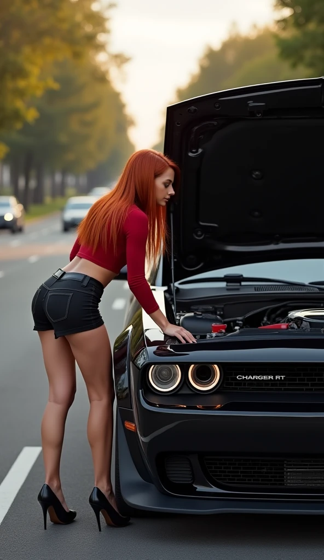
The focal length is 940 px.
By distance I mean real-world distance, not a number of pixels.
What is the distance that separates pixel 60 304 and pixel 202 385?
760 mm

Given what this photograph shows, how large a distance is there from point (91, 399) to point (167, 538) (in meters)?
0.71

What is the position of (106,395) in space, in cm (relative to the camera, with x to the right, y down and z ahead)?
(-25, 53, 430)

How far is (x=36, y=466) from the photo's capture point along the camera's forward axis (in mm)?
5320

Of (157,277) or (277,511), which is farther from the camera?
(157,277)

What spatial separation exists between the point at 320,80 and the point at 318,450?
182cm

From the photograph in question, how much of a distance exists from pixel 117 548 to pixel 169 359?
850 millimetres

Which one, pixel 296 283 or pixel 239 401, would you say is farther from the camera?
pixel 296 283

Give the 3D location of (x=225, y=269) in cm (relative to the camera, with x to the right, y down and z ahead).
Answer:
(37, -6, 548)

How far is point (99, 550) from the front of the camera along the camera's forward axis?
3943 millimetres

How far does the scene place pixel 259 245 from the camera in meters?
5.48

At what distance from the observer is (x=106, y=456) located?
14.0ft

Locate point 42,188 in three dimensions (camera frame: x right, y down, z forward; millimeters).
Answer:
(-9102, -7009, 71688)

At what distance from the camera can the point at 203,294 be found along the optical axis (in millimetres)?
5312

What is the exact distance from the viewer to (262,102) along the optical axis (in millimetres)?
4730

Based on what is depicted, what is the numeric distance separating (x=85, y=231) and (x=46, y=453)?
3.42 feet

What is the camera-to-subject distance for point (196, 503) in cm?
390

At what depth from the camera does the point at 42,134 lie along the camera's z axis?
56.8 meters

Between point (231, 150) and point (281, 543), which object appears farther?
point (231, 150)

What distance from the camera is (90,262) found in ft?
13.8

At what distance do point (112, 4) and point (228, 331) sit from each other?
4934 centimetres
